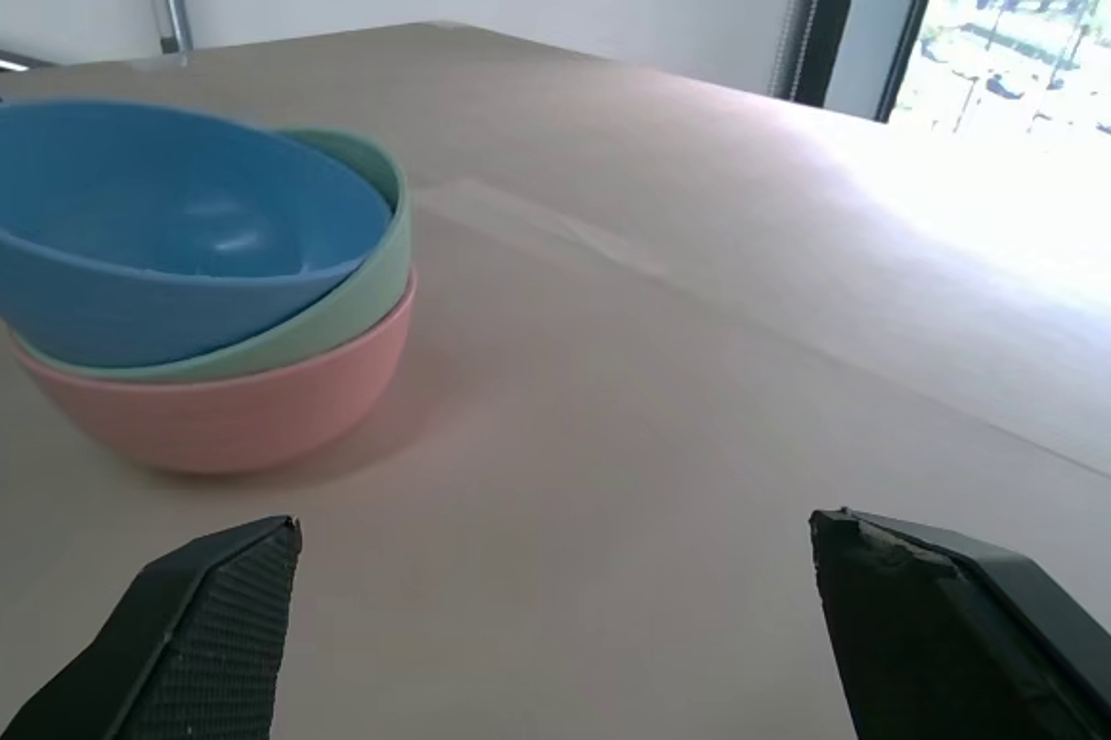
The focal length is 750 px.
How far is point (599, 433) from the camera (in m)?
0.27
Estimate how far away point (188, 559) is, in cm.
7.9
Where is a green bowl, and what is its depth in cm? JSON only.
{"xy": [360, 301], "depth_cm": 21.8}
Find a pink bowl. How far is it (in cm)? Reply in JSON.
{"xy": [245, 421], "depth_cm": 21.9}
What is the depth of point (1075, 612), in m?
0.07
